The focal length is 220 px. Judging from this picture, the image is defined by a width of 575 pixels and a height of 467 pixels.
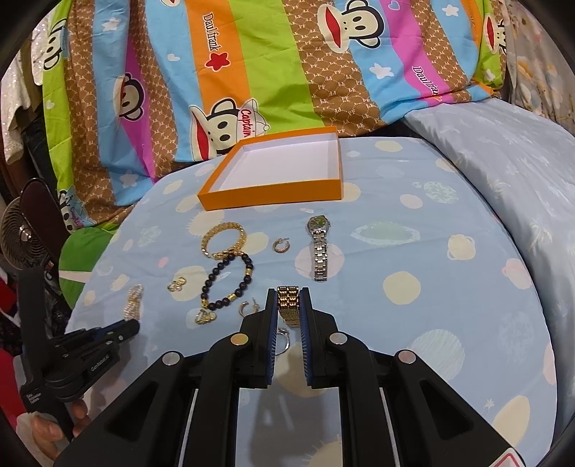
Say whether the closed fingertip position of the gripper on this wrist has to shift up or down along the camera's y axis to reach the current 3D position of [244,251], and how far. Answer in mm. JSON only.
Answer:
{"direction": "up", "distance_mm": 25}

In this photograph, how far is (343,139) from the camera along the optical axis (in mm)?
408

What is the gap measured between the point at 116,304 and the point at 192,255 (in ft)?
0.472

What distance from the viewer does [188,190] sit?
0.398 m

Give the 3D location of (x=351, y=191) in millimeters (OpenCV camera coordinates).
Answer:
(83, -66, 283)

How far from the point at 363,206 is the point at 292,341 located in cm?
17.6

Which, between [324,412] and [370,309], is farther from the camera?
[370,309]

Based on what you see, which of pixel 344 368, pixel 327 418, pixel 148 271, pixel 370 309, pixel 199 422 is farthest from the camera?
pixel 148 271

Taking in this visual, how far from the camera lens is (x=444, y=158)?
0.974ft

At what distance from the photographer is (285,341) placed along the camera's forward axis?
6.67 inches

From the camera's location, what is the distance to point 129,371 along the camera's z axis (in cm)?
16.7

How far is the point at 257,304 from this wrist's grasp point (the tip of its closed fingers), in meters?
0.079

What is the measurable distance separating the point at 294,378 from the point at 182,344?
11.6 cm

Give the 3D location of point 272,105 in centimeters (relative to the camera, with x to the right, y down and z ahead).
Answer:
(-4.1, -34.0, 48.4)

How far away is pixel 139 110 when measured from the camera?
0.526 m

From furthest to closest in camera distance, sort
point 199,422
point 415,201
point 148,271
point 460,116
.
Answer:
point 460,116, point 148,271, point 415,201, point 199,422

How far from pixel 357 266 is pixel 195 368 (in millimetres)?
173

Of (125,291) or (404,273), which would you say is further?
(125,291)

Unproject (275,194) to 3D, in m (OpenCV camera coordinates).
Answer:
(-0.017, -0.062, 0.288)

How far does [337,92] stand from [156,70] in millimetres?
547

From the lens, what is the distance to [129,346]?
0.190 metres

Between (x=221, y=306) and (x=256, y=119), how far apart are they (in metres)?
0.481

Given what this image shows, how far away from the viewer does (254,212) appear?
296mm

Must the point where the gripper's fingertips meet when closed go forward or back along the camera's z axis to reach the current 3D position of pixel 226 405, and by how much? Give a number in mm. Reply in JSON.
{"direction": "back", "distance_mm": 86}

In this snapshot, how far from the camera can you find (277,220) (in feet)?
0.905

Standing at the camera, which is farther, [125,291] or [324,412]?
[125,291]

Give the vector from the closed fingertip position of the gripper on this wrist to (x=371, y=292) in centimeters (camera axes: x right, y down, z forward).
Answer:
(7.1, 0.8, 5.3)
